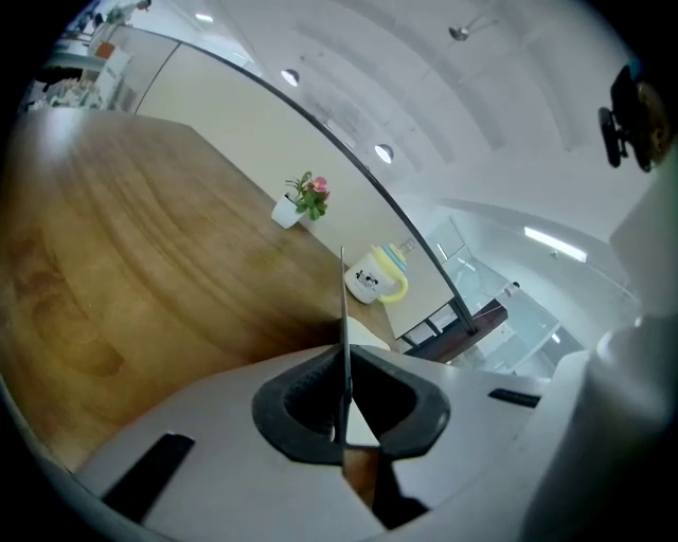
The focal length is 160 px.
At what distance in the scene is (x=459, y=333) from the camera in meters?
0.929

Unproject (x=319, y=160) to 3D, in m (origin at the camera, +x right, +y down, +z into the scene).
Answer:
(-0.071, -0.327, 0.422)

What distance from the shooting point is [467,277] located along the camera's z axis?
3.141m

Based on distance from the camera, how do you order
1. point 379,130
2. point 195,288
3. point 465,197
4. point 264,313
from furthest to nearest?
point 379,130, point 465,197, point 264,313, point 195,288

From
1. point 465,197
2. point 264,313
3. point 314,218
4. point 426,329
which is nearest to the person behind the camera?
point 264,313

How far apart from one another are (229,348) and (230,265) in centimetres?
11.2

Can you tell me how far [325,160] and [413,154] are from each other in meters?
4.631

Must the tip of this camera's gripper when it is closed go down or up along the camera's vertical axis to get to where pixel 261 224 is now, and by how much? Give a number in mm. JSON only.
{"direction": "up", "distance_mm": 148}

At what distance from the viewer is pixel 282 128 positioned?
37.1 cm

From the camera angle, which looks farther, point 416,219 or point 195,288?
point 416,219

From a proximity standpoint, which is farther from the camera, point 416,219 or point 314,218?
point 416,219

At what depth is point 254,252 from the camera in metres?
0.244

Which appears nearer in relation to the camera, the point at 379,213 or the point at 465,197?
the point at 379,213

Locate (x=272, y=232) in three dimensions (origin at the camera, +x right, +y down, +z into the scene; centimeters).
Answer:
(-15.5, -8.1, 33.0)

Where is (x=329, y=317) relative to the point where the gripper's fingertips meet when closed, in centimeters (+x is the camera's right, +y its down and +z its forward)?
(-3.2, 3.5, 17.5)

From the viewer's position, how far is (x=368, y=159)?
14.418 feet

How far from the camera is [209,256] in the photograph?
0.167 meters

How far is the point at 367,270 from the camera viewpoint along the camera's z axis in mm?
409

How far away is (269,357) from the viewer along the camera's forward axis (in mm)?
149

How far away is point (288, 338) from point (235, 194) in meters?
0.338

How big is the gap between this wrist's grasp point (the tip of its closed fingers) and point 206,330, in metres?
0.135

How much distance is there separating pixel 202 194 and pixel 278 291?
23.0cm

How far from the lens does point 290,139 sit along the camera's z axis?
0.388 m

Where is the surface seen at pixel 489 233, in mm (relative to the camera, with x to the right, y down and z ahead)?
(3524, -858, 2978)

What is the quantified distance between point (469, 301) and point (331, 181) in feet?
12.046

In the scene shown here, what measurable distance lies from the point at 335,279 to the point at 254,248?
0.219 meters

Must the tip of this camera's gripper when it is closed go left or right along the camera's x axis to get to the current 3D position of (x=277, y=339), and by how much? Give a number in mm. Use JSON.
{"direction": "left", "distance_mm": 86}
